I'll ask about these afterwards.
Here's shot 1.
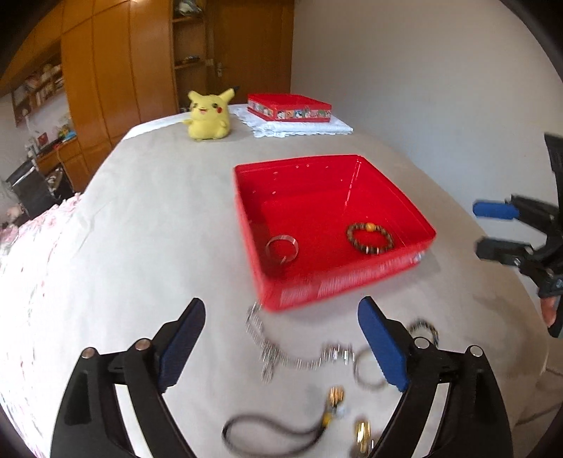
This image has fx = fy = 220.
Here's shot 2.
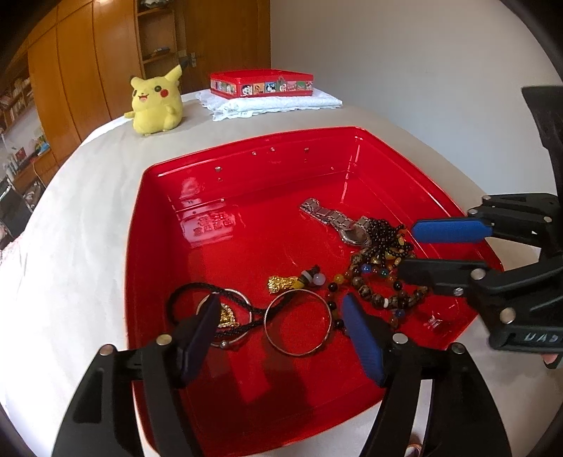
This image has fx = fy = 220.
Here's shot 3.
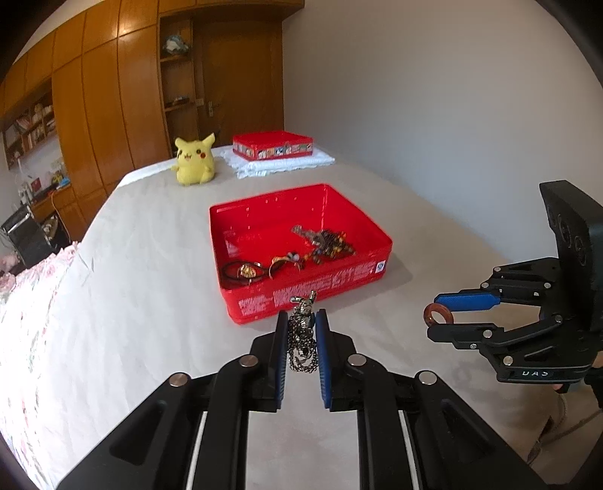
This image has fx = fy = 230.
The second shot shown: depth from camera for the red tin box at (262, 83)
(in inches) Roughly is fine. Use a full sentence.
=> From where the picture was taken, the red tin box at (262, 83) is about 17 inches away.
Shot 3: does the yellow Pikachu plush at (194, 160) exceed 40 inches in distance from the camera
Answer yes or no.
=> No.
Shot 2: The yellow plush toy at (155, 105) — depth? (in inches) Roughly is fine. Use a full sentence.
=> The yellow plush toy at (155, 105) appears at a camera distance of 13 inches.
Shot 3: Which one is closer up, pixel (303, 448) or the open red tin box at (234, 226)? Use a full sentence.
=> Checking pixel (303, 448) against the open red tin box at (234, 226), the one with less depth is pixel (303, 448).
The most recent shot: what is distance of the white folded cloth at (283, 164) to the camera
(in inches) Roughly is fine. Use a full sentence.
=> The white folded cloth at (283, 164) is at a depth of 28 inches.
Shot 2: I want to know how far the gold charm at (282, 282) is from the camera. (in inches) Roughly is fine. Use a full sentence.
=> The distance between the lens and the gold charm at (282, 282) is 7 inches.
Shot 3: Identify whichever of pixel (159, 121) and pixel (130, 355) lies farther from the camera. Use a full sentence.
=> Comparing pixel (130, 355) and pixel (159, 121), the more distant object is pixel (159, 121).
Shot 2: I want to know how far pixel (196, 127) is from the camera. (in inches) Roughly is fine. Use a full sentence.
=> Pixel (196, 127) appears at a camera distance of 15 inches.
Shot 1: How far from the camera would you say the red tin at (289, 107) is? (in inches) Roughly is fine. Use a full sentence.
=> As far as I can tell, the red tin at (289, 107) is 23 inches from the camera.
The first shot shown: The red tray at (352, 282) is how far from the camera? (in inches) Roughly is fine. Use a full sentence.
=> The z-distance from the camera to the red tray at (352, 282) is 9 inches.
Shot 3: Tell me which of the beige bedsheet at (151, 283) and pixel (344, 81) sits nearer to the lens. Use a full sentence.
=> Measured from the camera, the closer of the beige bedsheet at (151, 283) and pixel (344, 81) is the beige bedsheet at (151, 283).
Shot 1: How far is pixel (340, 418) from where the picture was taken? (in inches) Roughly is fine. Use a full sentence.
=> Looking through the camera, pixel (340, 418) is about 6 inches away.
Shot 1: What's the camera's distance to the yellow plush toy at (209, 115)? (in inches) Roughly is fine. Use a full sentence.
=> Along the camera's viewing axis, the yellow plush toy at (209, 115) is 19 inches out.
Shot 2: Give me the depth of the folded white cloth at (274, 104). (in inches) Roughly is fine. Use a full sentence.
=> From the lens, the folded white cloth at (274, 104) is about 17 inches away.
